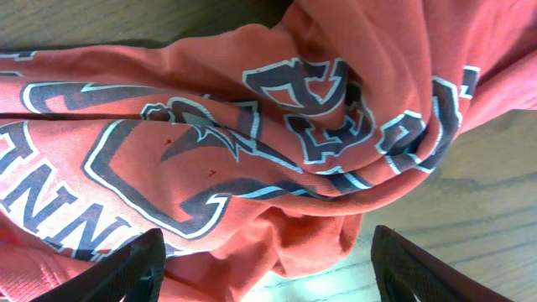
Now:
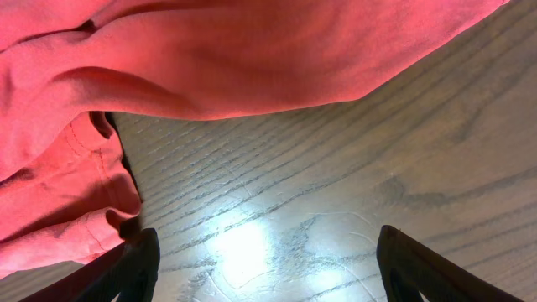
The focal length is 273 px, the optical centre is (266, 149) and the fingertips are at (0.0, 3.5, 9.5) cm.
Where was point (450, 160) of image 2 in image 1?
[489, 148]
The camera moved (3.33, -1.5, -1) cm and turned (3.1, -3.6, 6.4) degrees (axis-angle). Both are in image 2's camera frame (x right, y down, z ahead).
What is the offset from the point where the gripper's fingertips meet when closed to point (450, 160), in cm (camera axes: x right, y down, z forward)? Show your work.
Match in image 1: (489, 148)
Lens distortion: small
With the camera's turn undone = (489, 148) rotated by (-3.1, 3.6, -6.4) degrees = (518, 136)
Parallax in x = 518 - 450 = 68 px
Pixels from centre = 518 - 266 = 252 px
Depth = (focal length * move right - pixels from centre * move ahead) / parallax = (273 * 3.33 - 252 * (-1)) / 68 = (909.09 - (-252)) / 68 = 1161.09 / 68 = 17.1 cm
Right of the camera ≈ 11.7 cm
Down from the camera ≈ 0.7 cm
Offset = (right, down, depth) - fingertips = (11.7, 0.7, 17.1) - (0.0, 3.5, 9.5) = (11.7, -2.8, 7.6) cm
Between the fingers? no
